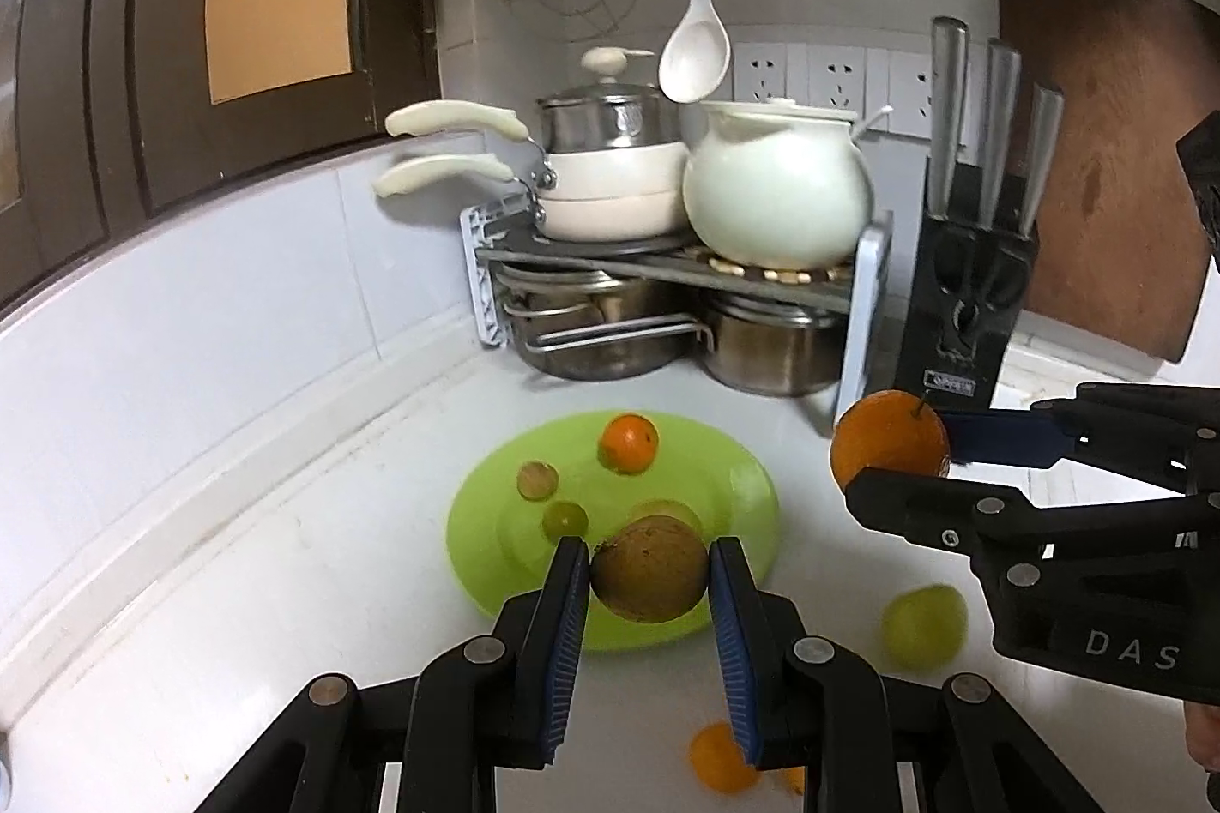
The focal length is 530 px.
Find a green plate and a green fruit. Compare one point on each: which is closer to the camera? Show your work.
Green plate: at (740, 496), depth: about 35.1 cm
Green fruit: at (925, 625), depth: about 22.2 cm
Depths: 22.2 < 35.1
Closer to the camera: green fruit
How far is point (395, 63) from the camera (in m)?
0.435
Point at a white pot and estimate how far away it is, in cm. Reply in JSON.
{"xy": [775, 188], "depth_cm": 33.7}
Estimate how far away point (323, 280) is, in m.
0.402
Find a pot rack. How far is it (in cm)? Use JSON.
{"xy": [625, 263], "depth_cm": 43.0}
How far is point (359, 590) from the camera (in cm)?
30.1
